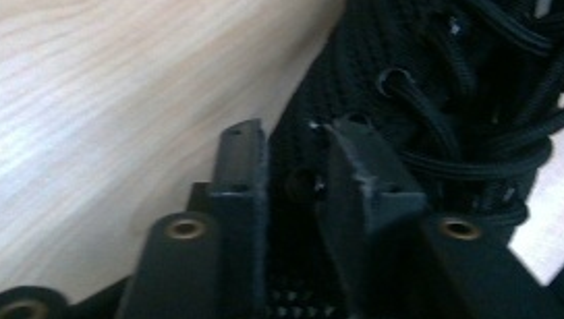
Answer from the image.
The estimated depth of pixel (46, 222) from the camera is 163 mm.
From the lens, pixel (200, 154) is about 181 mm away.
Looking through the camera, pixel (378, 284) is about 82 mm away.
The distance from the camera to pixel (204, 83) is 190 mm.
